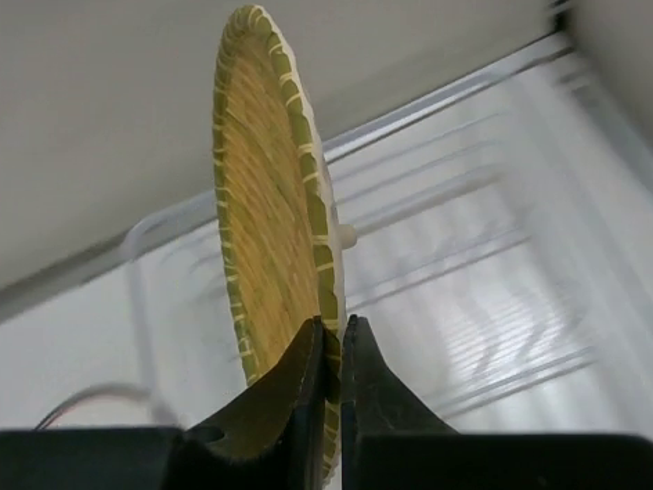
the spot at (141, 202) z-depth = 0.549 m
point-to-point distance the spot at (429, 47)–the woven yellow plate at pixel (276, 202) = 0.360 m
